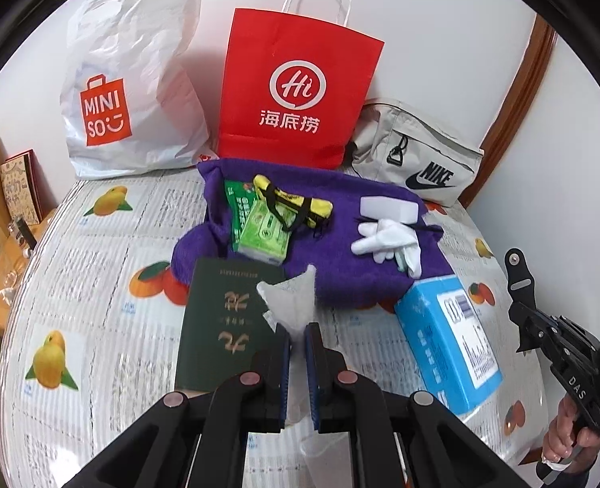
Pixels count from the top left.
3D distance between the spot at (94, 203) and the spot at (435, 161): 616 mm
3D distance between the spot at (203, 260) and the spot at (342, 62): 343 mm
3D distance between the spot at (463, 236) and the spot at (329, 338): 425 mm
the spot at (329, 338) z distance from camera: 241 mm
the spot at (94, 203) range from camera: 273 mm
nearer the camera, the spot at (342, 62) or the spot at (203, 260): the spot at (203, 260)
